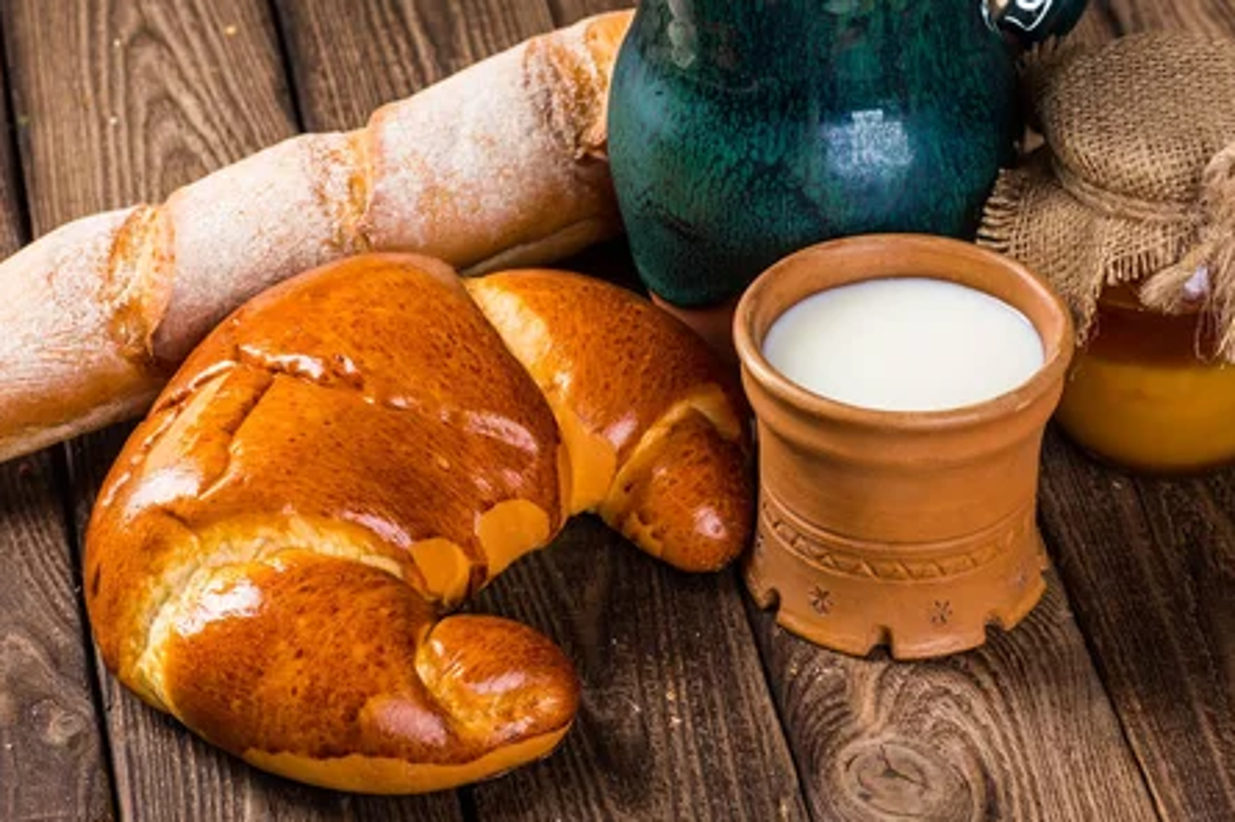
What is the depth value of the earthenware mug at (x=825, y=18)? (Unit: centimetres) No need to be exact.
111 centimetres.
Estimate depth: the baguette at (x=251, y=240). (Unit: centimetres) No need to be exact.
121 centimetres.
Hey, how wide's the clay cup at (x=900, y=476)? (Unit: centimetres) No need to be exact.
8 centimetres.
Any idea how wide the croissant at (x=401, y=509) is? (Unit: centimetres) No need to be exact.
15 centimetres.
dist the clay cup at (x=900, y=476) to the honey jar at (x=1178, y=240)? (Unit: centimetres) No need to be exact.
11 centimetres.
